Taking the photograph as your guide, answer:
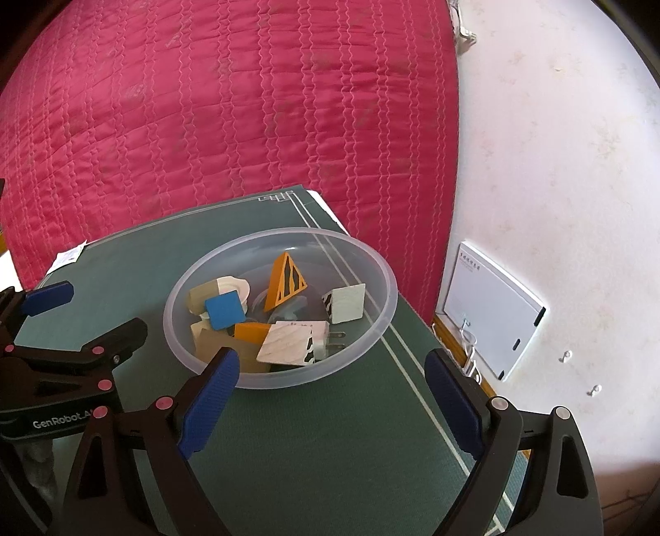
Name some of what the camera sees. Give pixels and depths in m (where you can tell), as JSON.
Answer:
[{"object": "blocks", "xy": [263, 325]}, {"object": "wall panel", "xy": [491, 309], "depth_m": 0.706}]

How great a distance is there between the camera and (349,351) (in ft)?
0.550

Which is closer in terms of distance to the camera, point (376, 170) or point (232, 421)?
point (232, 421)

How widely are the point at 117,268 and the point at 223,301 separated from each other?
1.102 ft

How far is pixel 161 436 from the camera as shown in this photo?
51 mm

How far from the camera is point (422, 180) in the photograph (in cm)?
69.9

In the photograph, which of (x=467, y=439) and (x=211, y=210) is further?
(x=211, y=210)

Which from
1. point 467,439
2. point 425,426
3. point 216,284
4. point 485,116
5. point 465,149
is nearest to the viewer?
point 467,439

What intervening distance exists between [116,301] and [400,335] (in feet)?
1.227

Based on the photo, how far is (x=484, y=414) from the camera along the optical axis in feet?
0.201

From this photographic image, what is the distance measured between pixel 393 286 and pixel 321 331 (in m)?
0.076

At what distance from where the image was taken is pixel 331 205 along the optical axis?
66.5cm

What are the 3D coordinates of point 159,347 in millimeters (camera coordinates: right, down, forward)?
(-174, 70, 209)

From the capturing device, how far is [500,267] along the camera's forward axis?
661 mm

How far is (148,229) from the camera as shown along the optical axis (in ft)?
1.544

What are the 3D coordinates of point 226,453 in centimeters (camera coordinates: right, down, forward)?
(-7.2, 12.1, 13.5)

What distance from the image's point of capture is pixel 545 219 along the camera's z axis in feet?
1.512

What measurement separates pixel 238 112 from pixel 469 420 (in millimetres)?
655
